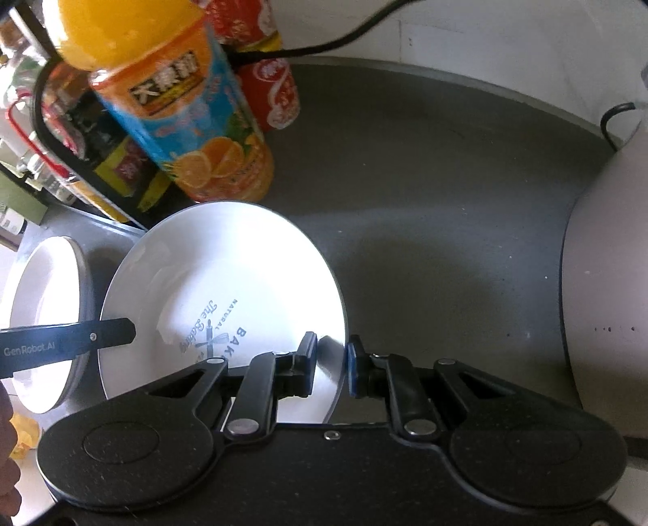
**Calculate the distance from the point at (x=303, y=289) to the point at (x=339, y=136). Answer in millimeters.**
My estimate is 187 millimeters.

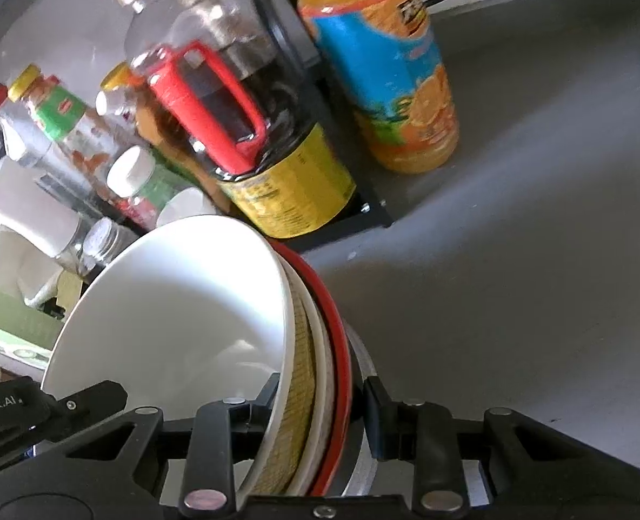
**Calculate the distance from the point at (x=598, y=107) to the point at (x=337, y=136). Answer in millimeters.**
My estimate is 260 millimeters.

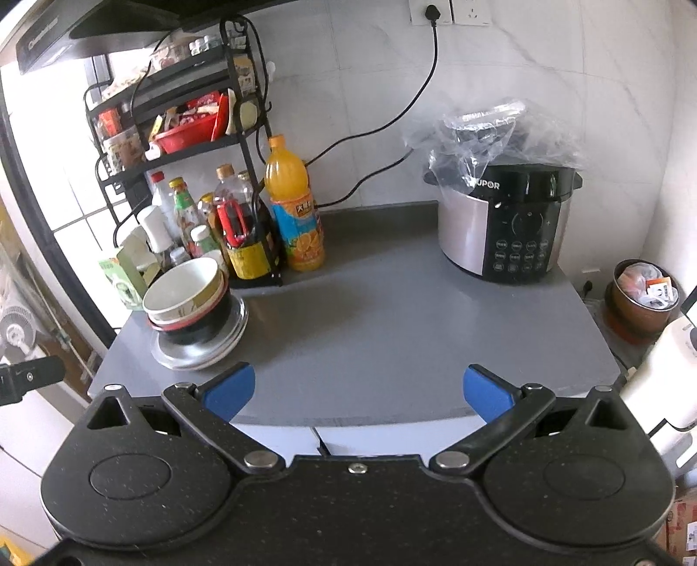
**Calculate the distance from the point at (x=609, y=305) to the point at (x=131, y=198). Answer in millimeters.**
My estimate is 1351 millimeters.

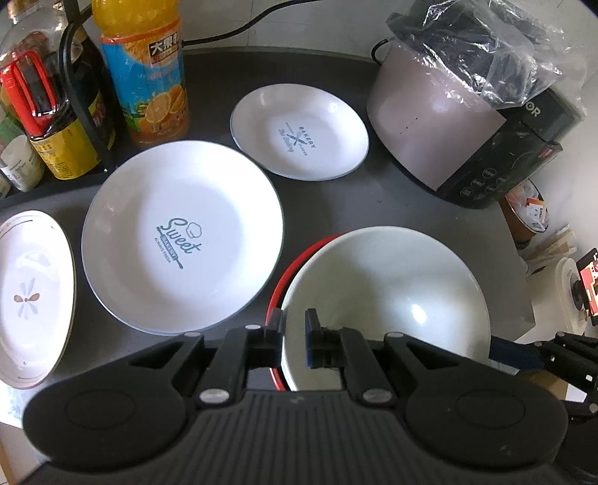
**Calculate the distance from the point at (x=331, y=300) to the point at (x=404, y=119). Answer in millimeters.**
My estimate is 243 millimeters.

